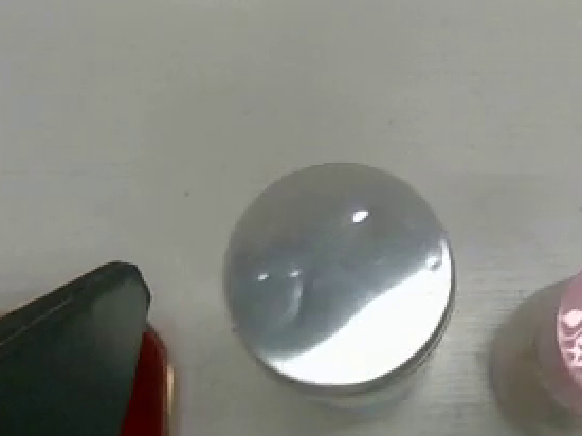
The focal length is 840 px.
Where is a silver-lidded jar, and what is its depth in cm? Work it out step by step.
Pixel: (337, 274)
Endpoints: (235, 227), (442, 331)
Apparent size = √((442 − 235)² + (331 − 227)²) = 232 px
Real size ≈ 5.8 cm
Depth = focal length × real size / apparent size = 840 × 5.8 / 232 = 21.0 cm
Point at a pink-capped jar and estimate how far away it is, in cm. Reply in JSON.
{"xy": [557, 375], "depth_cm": 25.2}
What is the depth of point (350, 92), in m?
0.386
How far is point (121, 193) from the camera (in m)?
0.370
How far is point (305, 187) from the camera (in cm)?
21.4
